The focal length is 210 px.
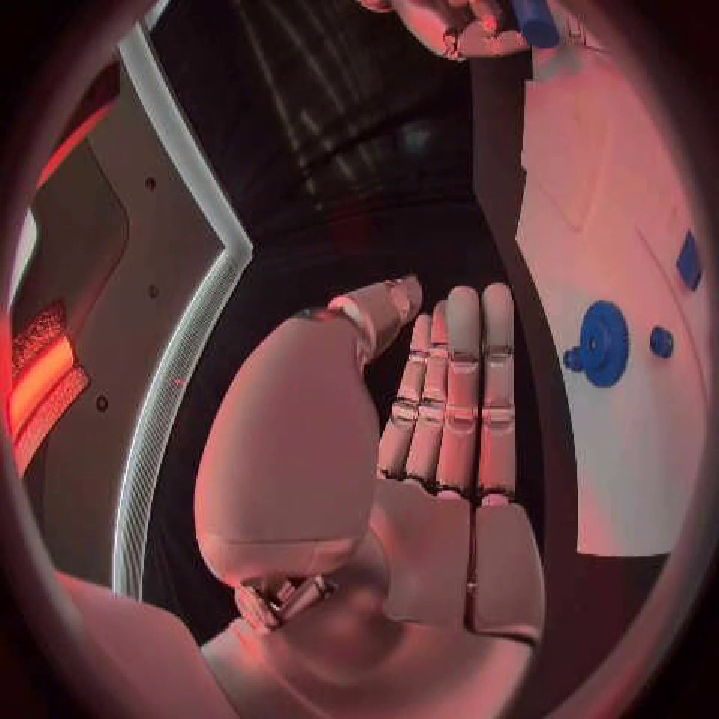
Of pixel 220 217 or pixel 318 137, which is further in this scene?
pixel 220 217

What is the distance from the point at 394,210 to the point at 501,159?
0.835 metres

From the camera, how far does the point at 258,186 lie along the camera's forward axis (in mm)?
1147

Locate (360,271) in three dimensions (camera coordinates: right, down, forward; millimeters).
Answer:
(-6, -326, 907)

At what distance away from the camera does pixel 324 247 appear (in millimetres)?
1093

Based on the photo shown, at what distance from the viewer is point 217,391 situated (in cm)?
96.2

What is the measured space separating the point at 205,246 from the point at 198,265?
5.49 inches

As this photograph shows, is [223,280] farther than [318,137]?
Yes

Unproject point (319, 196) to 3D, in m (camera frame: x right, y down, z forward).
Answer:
(-0.263, -0.824, 1.111)

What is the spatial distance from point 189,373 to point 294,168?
4.229 feet

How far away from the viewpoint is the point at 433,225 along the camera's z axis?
34.31 inches

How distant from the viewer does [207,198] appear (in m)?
1.135

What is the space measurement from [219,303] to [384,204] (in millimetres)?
1272

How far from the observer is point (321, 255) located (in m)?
1.072

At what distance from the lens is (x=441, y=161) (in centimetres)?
76.7

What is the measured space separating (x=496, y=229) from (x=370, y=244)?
0.679 m

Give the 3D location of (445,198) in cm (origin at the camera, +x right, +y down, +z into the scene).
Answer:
(44.4, -68.3, 88.9)

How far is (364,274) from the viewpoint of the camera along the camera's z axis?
2.920ft

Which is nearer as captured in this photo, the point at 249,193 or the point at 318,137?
the point at 318,137

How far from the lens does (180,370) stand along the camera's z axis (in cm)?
105.3

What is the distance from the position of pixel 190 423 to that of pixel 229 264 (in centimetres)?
98.4
